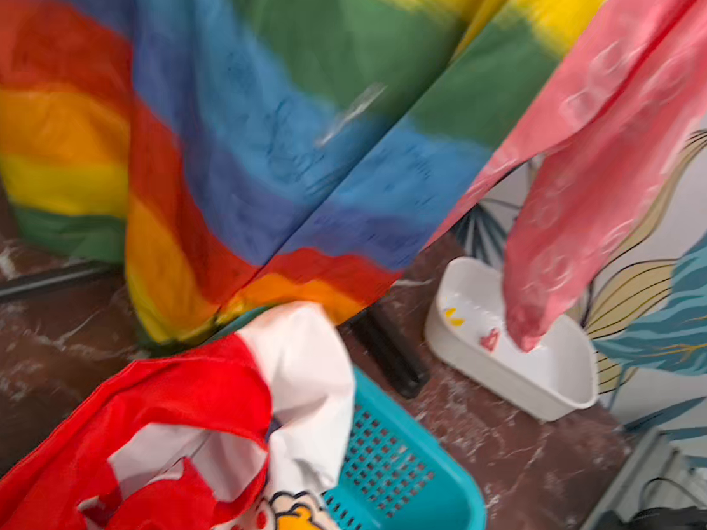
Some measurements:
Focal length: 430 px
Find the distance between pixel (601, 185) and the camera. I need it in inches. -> 15.5
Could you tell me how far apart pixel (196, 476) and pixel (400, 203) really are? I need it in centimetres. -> 21.4
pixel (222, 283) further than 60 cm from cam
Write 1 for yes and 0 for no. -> 0
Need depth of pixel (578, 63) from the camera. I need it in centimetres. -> 35.9
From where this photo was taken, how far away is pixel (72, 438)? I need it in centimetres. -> 24.7
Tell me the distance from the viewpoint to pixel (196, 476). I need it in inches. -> 10.9
